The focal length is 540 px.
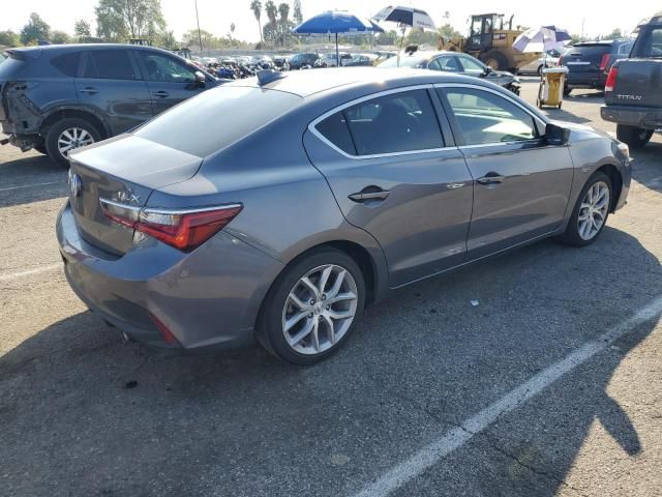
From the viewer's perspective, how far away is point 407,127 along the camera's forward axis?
3.44 metres

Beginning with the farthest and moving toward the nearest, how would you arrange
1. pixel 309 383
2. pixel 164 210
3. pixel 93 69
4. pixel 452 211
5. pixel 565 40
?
pixel 565 40, pixel 93 69, pixel 452 211, pixel 309 383, pixel 164 210

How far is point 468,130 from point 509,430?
2.03 meters

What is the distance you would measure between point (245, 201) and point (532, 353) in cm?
197

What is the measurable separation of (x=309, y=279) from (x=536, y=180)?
83.9 inches

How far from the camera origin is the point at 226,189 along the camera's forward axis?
2.61m

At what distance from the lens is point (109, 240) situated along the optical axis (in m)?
2.75

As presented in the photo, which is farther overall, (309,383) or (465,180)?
(465,180)

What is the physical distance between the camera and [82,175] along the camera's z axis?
3.00 metres

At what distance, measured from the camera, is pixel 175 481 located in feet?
7.66

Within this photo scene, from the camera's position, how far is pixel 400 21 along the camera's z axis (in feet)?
44.3

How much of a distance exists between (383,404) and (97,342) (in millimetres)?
1846

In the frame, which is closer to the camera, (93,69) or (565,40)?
(93,69)

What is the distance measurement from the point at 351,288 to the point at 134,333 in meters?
1.24

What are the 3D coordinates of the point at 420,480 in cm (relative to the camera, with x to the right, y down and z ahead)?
(39, 101, 234)

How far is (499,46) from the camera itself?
88.0ft

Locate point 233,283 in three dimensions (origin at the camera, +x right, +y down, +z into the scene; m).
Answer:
(-0.48, 0.17, 2.64)

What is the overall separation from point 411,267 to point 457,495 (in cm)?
153

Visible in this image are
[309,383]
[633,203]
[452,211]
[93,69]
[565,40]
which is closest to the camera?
[309,383]

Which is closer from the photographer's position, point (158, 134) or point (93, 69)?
point (158, 134)

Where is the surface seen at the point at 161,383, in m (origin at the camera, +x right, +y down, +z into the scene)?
(-0.95, 0.76, 3.02)

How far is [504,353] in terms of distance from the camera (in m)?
3.29

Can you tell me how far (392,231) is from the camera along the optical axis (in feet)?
10.7
